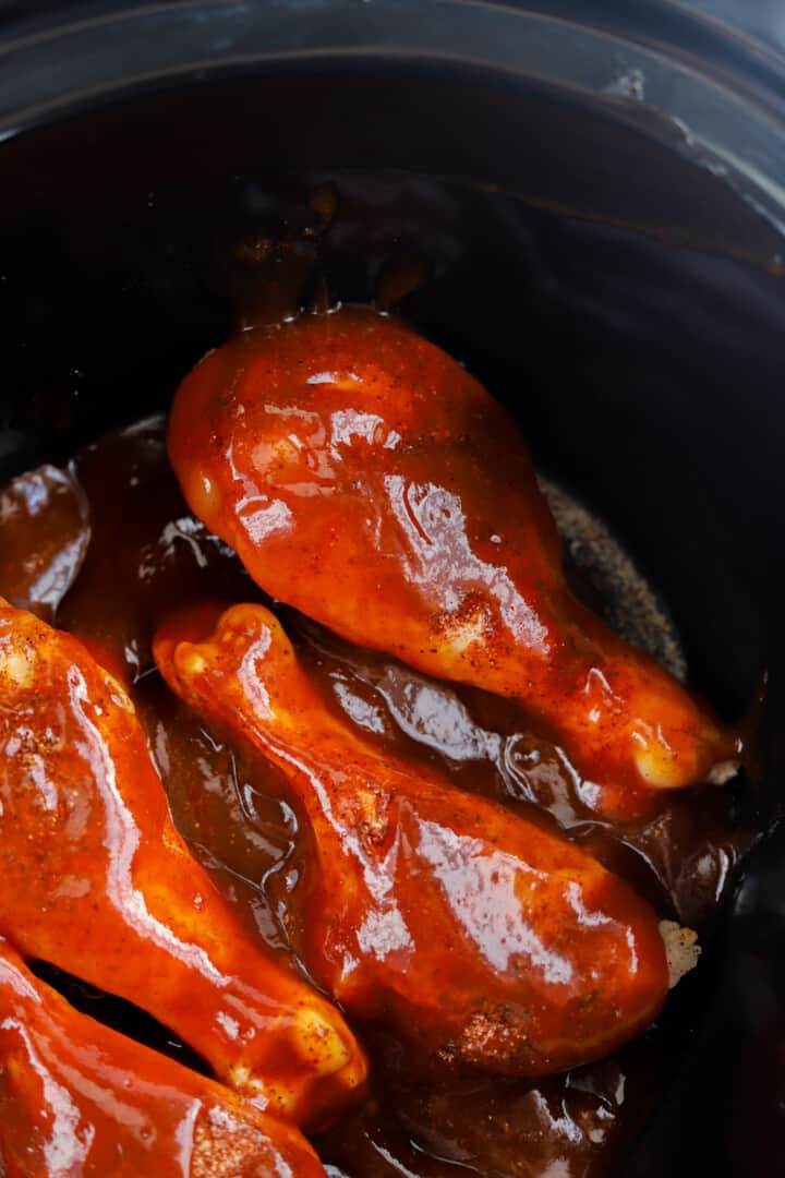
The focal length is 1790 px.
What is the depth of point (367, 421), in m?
0.342
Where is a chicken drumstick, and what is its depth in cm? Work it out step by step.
Position in the image: (424, 535)
Opposite edges: (217, 351), (721, 780)
Apparent span = √((721 - 217)² + (780 - 351)²) = 662 px
Actual span ≈ 12.8 cm
Depth = focal length · actual span / apparent span = 1790 · 12.8 / 662 = 34.6 cm
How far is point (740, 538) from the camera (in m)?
0.371
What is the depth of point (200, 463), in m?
0.347
